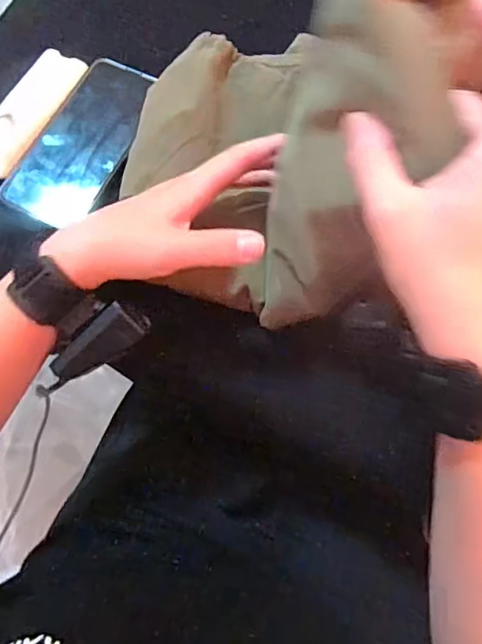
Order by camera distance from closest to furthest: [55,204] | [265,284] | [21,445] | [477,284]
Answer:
[477,284], [265,284], [55,204], [21,445]

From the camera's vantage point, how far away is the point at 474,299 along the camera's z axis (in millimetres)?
220

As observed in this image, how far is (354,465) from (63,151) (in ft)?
1.135

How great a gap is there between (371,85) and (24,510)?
0.829m

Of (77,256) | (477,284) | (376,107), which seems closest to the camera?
(477,284)

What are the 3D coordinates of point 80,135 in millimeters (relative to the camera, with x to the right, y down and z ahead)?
(-140, -164, 447)

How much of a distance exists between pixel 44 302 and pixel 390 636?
0.306 metres

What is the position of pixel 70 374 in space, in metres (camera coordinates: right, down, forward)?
(-0.116, 0.033, 0.371)

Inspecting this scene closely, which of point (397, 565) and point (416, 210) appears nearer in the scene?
point (416, 210)

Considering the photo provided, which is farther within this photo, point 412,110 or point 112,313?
point 112,313

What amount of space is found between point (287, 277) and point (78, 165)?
21.3cm

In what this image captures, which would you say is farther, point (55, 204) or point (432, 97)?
point (55, 204)

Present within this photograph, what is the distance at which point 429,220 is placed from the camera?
0.219 m

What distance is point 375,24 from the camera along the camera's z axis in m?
0.239

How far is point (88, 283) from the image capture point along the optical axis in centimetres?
34.0

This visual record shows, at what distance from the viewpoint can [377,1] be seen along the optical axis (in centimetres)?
23.6

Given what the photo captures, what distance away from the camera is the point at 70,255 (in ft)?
1.091

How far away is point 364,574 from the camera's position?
39.3 cm

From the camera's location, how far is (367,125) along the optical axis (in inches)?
9.71

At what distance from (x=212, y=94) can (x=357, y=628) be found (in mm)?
405

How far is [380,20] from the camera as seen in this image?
0.238m

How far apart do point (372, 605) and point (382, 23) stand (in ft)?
1.171

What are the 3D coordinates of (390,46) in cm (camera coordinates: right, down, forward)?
(7.2, -13.1, 23.8)
